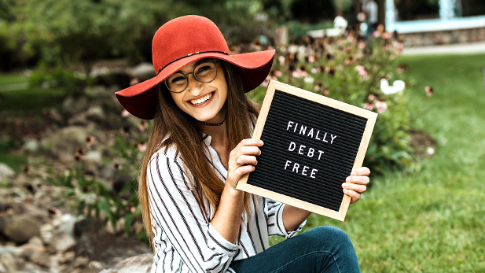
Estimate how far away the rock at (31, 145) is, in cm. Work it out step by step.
Edge pixels: (22, 145), (39, 145)
Actual size ≈ 24.1 cm
Size in the image = 39 − 22 = 17 px
Focal length ≈ 520 px
Depth = focal length × actual size / size in the image = 520 × 24.1 / 17 = 737.2 cm
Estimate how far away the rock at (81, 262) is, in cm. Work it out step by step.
Edge pixels: (74, 261), (88, 261)
Actual size ≈ 11.1 cm
Size in the image = 88 − 74 = 14 px
Depth = focal length × actual size / size in the image = 520 × 11.1 / 14 = 412.3 cm
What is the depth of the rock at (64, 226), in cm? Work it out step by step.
Edge pixels: (51, 221), (76, 221)
Actual size ≈ 23.1 cm
Size in the image = 76 − 51 = 25 px
Depth = focal length × actual size / size in the image = 520 × 23.1 / 25 = 480.5 cm
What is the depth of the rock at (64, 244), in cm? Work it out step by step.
Edge pixels: (53, 247), (72, 236)
Actual size ≈ 20.3 cm
Size in the image = √((72 − 53)² + (247 − 236)²) = 22 px
Depth = focal length × actual size / size in the image = 520 × 20.3 / 22 = 479.8 cm
